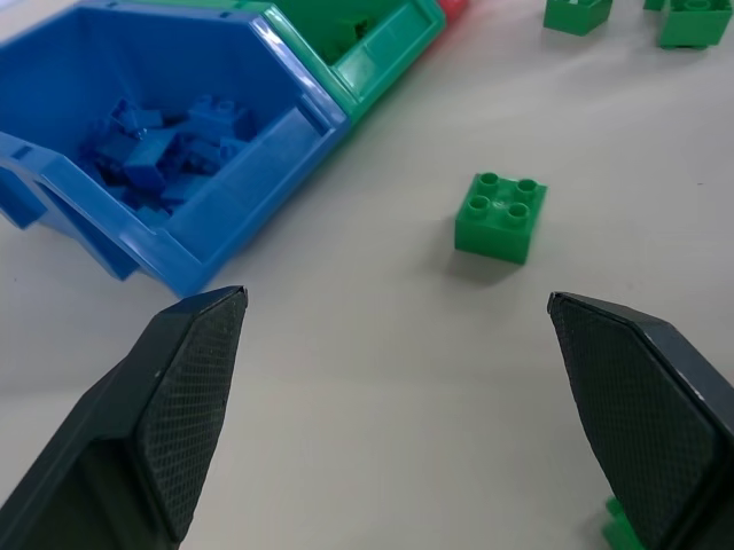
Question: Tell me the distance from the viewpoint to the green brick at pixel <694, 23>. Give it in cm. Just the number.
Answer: 26.4

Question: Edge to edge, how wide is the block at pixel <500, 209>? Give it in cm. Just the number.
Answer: 3.1

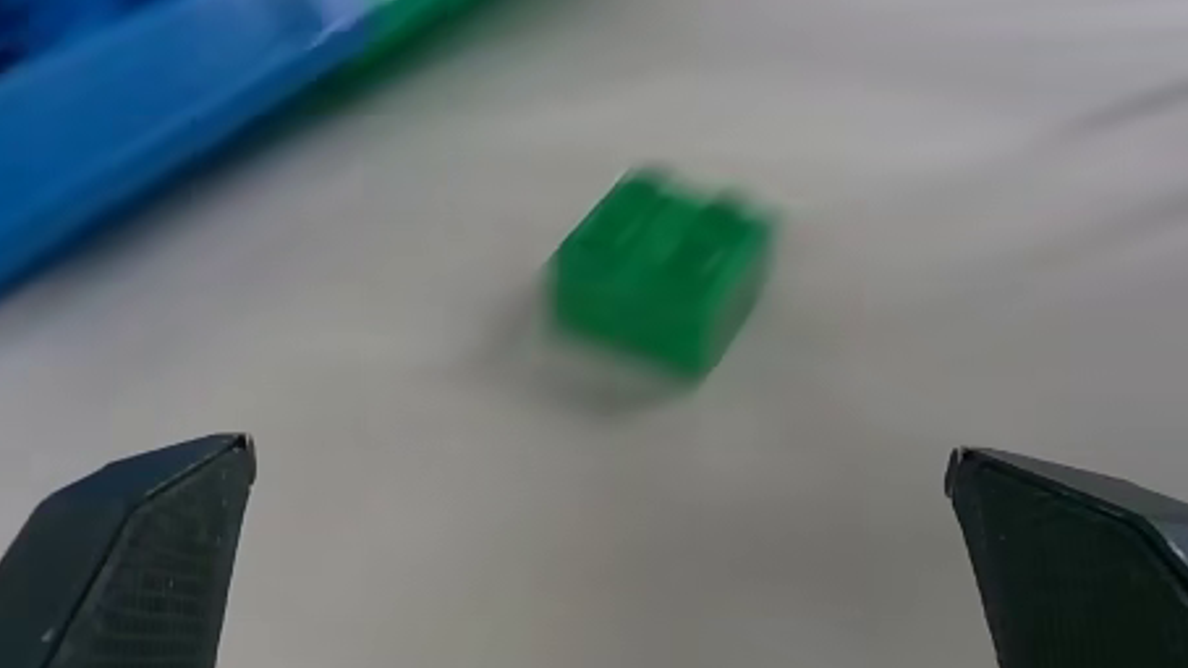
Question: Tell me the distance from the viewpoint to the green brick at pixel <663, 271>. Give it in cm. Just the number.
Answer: 19.0

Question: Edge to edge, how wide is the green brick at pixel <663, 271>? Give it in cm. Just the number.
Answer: 3.7

